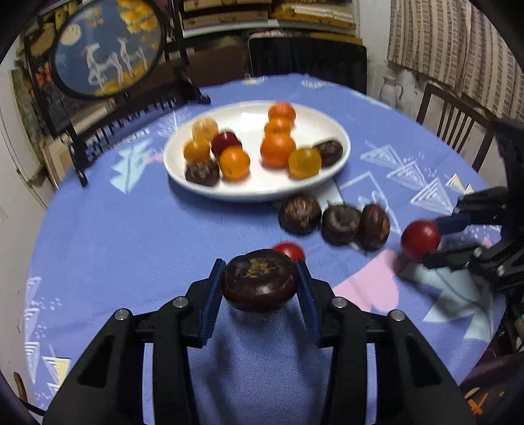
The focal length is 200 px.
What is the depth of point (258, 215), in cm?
20.4
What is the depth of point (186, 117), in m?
0.425
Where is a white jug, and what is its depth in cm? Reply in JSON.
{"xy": [388, 92], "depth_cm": 100.4}
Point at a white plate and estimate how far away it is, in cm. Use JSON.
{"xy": [246, 118], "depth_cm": 33.7}
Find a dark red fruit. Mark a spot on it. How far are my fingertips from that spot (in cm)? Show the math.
Where the fingertips would meet: at (258, 267), depth: about 13.1 cm
Dark red fruit: at (290, 247), depth: about 15.0 cm
Forward = object depth - fingertip depth = 15.0 - 13.1 = 1.9 cm
Right of the fingertips: about 2.4 cm
Down from the fingertips: about -1.0 cm
Total distance = sqrt(forward^2 + right^2 + down^2) = sqrt(1.9^2 + 2.4^2 + (-1.0)^2) = 3.2 cm
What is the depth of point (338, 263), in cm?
16.2
